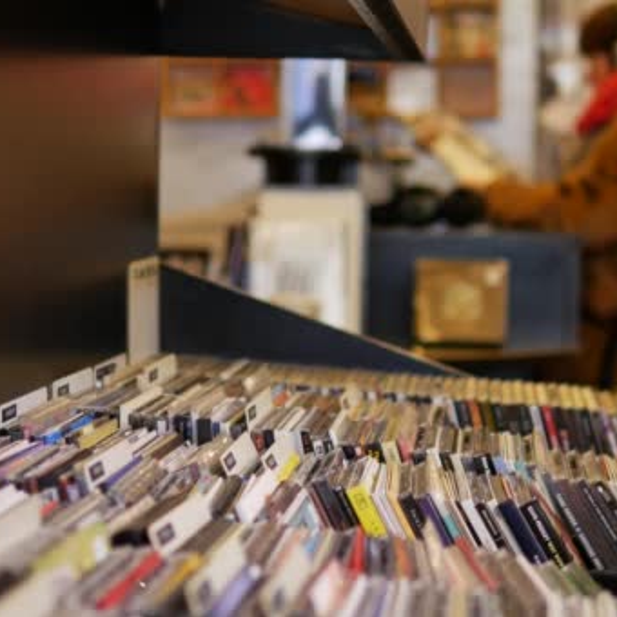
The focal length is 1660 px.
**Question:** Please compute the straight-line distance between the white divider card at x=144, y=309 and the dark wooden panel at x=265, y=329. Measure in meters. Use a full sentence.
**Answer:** The vector from the white divider card at x=144, y=309 to the dark wooden panel at x=265, y=329 has a length of 0.20 m.

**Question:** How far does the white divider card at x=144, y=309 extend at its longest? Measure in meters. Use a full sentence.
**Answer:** Lengthwise, the white divider card at x=144, y=309 comes in at around 0.14 m.

